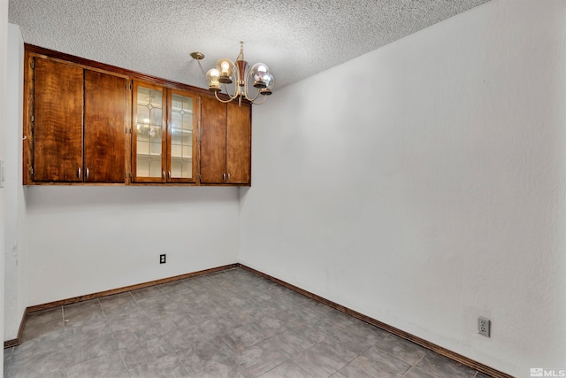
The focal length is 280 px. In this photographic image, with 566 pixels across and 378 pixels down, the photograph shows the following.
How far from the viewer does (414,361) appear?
80.0 inches

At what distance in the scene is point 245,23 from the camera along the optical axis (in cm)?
217

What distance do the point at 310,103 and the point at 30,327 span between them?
3.37 meters

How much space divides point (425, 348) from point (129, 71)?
3.78 metres

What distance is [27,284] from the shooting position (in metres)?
2.73

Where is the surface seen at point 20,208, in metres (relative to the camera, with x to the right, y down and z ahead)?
(-2.16, 0.16, 2.35)

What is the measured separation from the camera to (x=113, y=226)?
322 centimetres

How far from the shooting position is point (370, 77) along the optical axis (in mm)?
2637

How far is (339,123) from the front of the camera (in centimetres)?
290

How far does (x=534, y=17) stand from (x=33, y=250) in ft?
14.5

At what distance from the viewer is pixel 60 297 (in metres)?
2.89

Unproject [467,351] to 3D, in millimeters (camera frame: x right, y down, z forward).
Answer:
(1300, 1147, 2006)

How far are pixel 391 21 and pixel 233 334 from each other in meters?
2.78

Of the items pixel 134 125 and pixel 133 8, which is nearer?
pixel 133 8

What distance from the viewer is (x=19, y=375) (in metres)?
1.84

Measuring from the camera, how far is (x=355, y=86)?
9.05 feet

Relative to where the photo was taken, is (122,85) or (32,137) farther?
(122,85)

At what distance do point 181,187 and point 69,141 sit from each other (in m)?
1.32

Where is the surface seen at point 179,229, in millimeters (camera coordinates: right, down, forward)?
(-1356, 531, 3715)

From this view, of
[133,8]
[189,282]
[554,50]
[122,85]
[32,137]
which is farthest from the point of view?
[189,282]

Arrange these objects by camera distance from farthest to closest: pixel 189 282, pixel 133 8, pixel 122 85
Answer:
pixel 189 282 > pixel 122 85 > pixel 133 8

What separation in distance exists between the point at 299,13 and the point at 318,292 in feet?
8.63

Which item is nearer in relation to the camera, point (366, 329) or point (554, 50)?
point (554, 50)
